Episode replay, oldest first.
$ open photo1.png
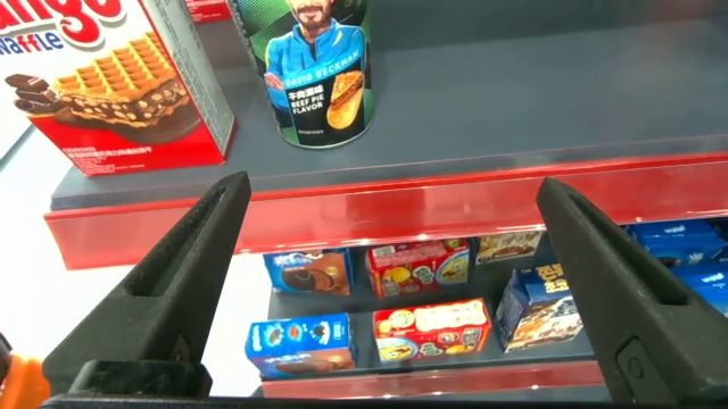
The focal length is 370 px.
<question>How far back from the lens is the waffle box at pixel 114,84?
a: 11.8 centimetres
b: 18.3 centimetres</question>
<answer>b</answer>
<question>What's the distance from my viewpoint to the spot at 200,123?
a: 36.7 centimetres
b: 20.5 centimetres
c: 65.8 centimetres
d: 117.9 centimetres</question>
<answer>b</answer>
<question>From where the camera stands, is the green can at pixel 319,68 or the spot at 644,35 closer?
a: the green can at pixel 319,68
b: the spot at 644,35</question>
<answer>a</answer>
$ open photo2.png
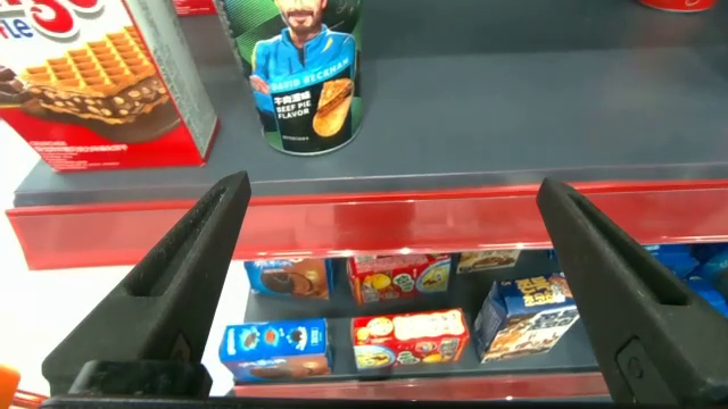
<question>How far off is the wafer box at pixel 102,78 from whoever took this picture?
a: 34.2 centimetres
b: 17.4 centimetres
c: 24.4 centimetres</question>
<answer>b</answer>
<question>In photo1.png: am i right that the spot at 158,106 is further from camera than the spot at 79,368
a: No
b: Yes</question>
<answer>b</answer>
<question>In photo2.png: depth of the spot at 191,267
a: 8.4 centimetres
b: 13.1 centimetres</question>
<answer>a</answer>
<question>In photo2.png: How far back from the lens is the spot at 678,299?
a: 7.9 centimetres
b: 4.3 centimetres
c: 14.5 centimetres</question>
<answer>a</answer>
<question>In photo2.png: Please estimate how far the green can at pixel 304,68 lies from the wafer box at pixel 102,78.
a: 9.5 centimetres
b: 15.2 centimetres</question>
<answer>a</answer>
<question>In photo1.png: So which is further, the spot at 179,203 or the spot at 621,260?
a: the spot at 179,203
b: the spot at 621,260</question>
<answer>a</answer>
